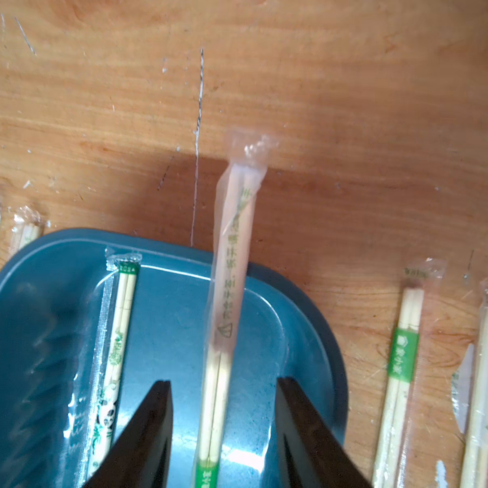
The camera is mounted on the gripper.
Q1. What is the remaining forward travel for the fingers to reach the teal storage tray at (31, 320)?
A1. 5 cm forward.

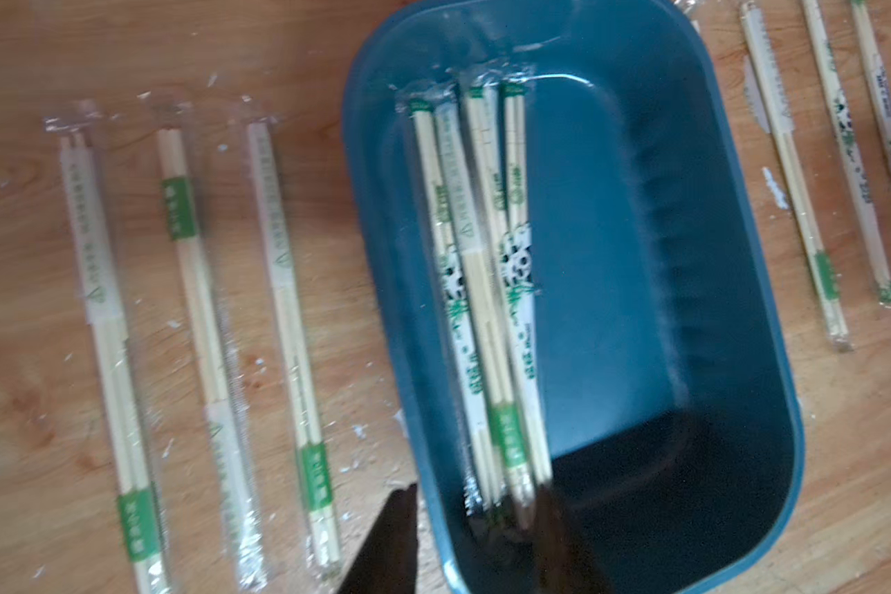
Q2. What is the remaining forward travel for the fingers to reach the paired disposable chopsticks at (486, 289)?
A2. 14 cm forward.

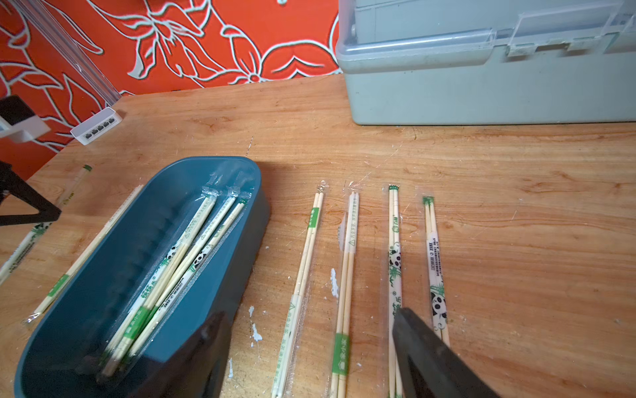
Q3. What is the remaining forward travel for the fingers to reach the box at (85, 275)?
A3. 11 cm forward.

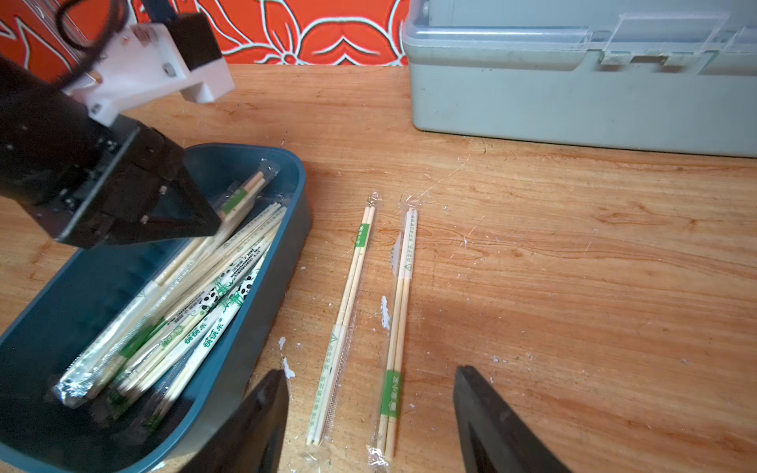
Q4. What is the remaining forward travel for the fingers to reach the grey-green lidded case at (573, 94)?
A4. 23 cm forward.

